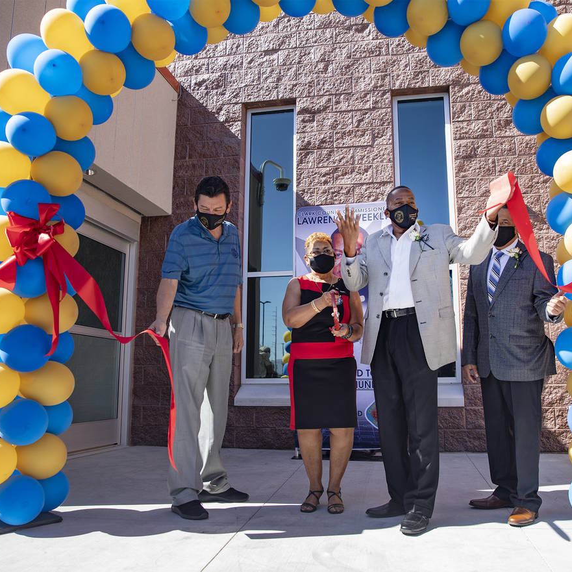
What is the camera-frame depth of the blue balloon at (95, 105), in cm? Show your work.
Edge pixels: (82, 84), (105, 121)
True size parallel to the image plane ~ 26.5 cm
Size in the image = sqrt((105 - 82)**2 + (121 - 84)**2) = 44 px
Focal length ~ 510 px
Distance from the camera = focal length * true size / size in the image = 510 * 26.5 / 44 = 307.2 cm
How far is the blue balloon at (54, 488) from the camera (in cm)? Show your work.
Edge pixels: (61, 471), (43, 511)
True size parallel to the image plane ~ 24.3 cm
Size in the image = sqrt((61 - 43)**2 + (511 - 471)**2) = 44 px
Distance from the camera = focal length * true size / size in the image = 510 * 24.3 / 44 = 281.7 cm
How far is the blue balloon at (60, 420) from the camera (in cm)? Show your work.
Edge pixels: (59, 404), (59, 435)
True size parallel to the image plane ~ 17.8 cm
Size in the image = 435 - 404 = 31 px
Distance from the camera = focal length * true size / size in the image = 510 * 17.8 / 31 = 292.8 cm
